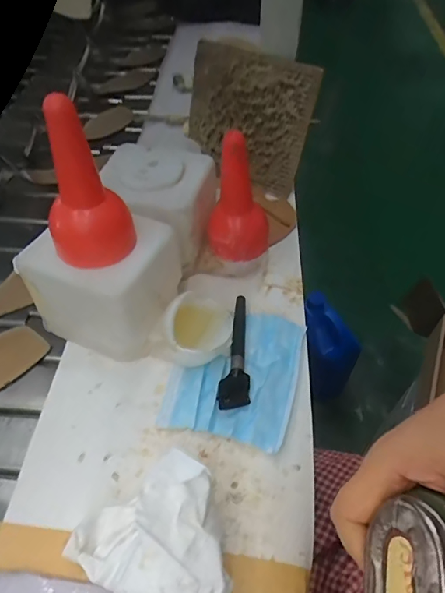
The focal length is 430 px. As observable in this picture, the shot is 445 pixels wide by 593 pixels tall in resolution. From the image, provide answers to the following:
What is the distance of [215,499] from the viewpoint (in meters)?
0.365

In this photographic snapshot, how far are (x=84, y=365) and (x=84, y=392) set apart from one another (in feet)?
0.105

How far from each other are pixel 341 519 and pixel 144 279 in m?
0.260

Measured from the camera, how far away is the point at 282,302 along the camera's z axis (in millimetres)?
493

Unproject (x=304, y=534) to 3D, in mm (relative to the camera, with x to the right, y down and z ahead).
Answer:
(68, 197, 355)

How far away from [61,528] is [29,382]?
190mm

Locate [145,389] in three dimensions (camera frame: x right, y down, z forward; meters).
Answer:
(-0.077, 0.092, 0.429)

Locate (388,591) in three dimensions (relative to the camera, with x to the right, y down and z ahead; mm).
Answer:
(84, 149, 215)

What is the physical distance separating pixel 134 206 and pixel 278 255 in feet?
0.642

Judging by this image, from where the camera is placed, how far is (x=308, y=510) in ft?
1.206

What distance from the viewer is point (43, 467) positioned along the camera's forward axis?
388 millimetres

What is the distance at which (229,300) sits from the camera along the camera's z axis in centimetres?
51.2

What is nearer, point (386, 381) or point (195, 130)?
point (195, 130)

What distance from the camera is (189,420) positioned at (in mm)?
401

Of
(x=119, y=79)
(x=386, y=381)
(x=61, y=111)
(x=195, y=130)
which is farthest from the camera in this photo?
(x=386, y=381)

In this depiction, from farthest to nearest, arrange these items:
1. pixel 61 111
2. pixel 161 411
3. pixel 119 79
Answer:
pixel 119 79 > pixel 161 411 > pixel 61 111

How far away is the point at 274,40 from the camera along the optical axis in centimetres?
54.3

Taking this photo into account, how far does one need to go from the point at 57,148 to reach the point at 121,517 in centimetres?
28.4

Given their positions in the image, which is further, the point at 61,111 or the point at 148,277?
the point at 148,277

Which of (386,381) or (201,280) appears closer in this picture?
(201,280)

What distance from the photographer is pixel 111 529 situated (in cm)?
32.9

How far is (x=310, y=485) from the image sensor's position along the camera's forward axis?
1.248 feet

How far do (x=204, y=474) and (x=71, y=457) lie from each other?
5.33 inches
